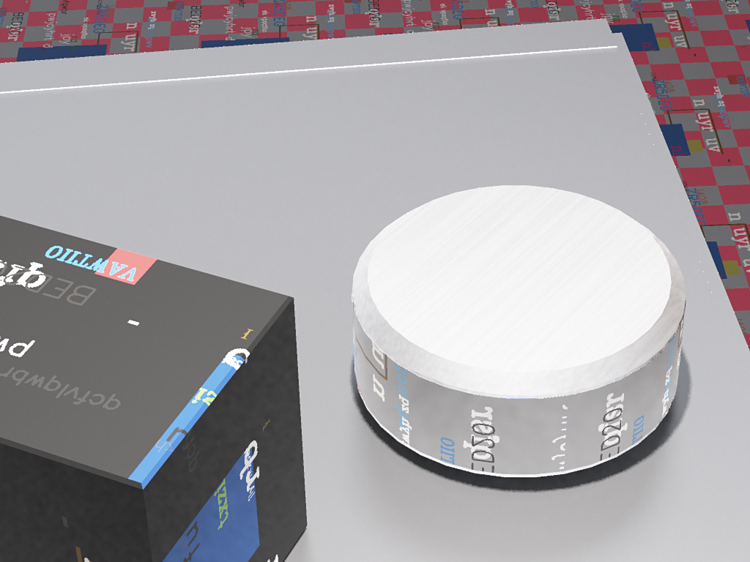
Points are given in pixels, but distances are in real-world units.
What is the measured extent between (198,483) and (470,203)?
0.468ft

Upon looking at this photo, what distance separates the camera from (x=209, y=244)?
566 millimetres

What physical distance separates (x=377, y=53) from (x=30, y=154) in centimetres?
12.1

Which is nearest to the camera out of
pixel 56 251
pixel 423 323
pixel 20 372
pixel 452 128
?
pixel 20 372

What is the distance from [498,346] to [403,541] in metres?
0.052

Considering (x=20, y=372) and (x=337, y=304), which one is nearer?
(x=20, y=372)

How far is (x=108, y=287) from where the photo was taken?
0.433 m

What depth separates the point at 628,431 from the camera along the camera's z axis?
484 mm

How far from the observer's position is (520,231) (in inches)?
20.06

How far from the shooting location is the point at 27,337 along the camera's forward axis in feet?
1.379

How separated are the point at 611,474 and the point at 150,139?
200 millimetres

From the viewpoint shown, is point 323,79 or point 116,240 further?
point 323,79

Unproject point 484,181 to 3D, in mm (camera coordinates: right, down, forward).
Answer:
(33, -30, 588)

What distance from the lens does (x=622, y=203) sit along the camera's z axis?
0.578 metres

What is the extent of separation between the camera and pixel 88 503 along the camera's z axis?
39.4cm

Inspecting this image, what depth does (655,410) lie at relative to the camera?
1.607ft

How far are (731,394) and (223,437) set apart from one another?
0.520 feet

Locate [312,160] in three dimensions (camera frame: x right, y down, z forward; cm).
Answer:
(-1.9, -3.7, 59.9)

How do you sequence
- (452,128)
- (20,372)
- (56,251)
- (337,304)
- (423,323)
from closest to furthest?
1. (20,372)
2. (56,251)
3. (423,323)
4. (337,304)
5. (452,128)

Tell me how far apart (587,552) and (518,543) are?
0.016 meters

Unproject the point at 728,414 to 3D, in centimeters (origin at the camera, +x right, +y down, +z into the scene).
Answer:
(9.1, 3.5, 50.4)

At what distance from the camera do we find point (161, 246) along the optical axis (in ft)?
1.855
